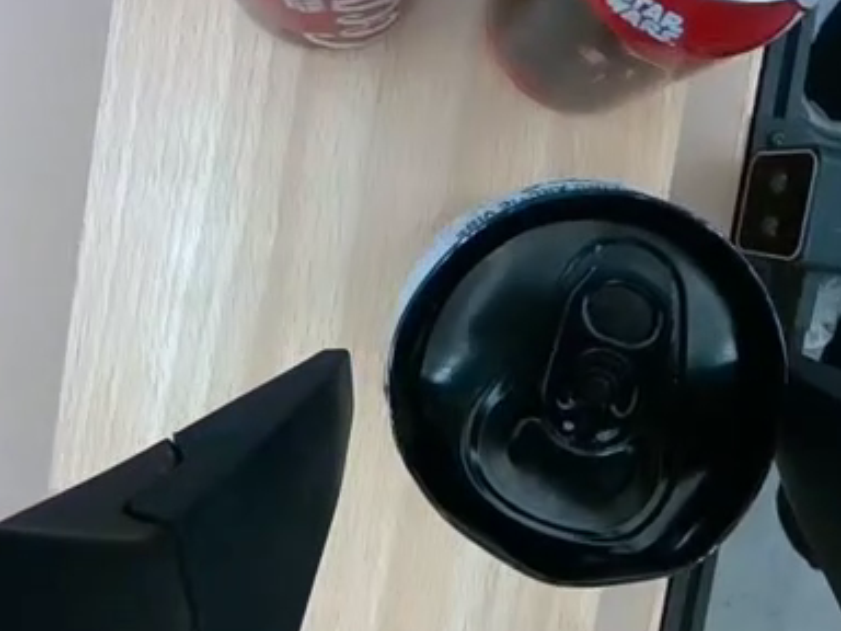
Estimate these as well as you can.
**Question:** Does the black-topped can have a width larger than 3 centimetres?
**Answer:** yes

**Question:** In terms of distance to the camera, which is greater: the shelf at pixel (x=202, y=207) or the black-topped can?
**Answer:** the shelf

